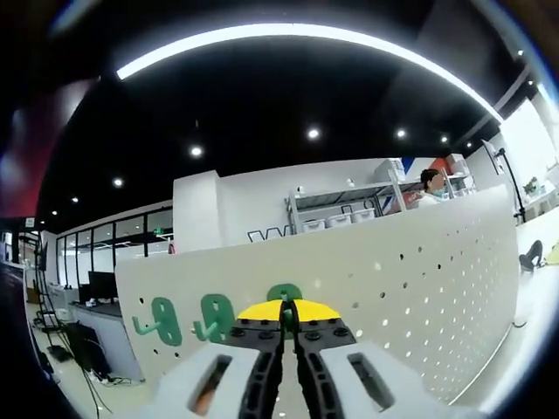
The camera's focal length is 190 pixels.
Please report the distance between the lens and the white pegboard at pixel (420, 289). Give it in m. About 0.13 meters.
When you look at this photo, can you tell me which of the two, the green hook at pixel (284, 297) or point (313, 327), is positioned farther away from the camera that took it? That would be the green hook at pixel (284, 297).
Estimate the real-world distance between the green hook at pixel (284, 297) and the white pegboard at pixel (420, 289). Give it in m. It comes to 0.13 meters.
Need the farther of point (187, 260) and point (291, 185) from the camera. My answer is point (291, 185).
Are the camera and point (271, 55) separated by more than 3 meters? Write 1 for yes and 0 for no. 0
